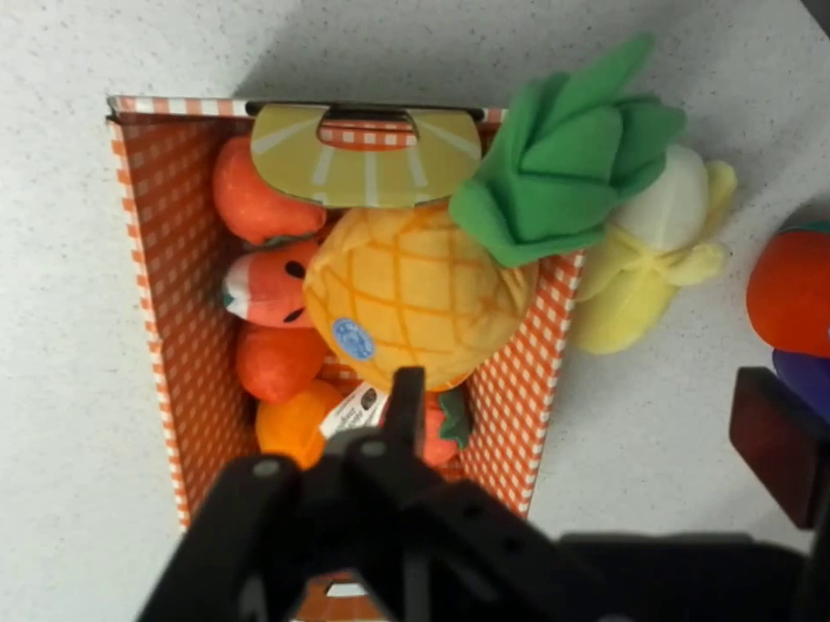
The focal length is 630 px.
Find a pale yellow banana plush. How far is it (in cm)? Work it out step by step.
Location: (655, 256)
Edge pixels: (578, 347), (730, 167)
Apparent span = sqrt((730 - 578)^2 + (347 - 167)^2) = 236 px
Real span ≈ 12.3 cm
Depth = focal length * real span / apparent span = 630 * 12.3 / 236 = 32.8 cm
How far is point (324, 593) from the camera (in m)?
0.347
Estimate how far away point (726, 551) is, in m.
0.094
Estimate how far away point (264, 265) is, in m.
0.301
